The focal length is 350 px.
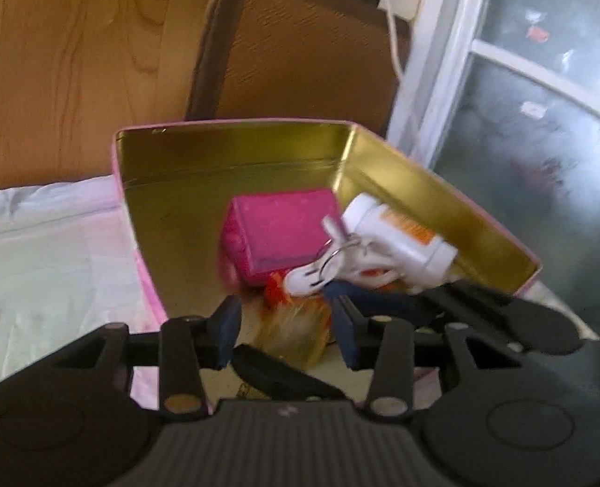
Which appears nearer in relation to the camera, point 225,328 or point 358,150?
point 225,328

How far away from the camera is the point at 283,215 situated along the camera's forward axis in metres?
0.273

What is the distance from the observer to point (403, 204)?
0.404 metres

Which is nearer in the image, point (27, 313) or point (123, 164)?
point (27, 313)

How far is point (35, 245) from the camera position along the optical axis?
0.771 feet

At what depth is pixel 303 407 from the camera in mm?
63

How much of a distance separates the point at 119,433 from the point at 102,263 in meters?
0.231

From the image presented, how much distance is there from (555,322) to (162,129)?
352 millimetres

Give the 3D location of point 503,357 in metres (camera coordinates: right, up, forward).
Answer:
(0.052, -0.030, 0.076)

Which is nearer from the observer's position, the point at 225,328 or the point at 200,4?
the point at 225,328

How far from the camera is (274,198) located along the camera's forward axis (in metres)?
0.275

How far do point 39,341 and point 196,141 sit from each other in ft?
0.821

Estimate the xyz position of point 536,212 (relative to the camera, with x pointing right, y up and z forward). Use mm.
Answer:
(362, 41, 444)

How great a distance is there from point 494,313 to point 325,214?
175 millimetres

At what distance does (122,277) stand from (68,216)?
0.103 meters

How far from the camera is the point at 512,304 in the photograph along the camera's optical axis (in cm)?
14.8

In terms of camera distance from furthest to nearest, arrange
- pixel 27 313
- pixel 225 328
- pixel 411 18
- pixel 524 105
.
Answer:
pixel 411 18, pixel 524 105, pixel 27 313, pixel 225 328

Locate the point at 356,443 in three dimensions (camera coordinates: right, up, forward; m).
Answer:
(0.010, -0.035, 0.053)

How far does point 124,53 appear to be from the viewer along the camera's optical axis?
290 millimetres

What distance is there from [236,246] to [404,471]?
0.236 m

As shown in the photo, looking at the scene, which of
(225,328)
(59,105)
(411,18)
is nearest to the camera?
(225,328)

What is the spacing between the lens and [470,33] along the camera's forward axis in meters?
0.429

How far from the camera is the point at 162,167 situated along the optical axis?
34.0 centimetres
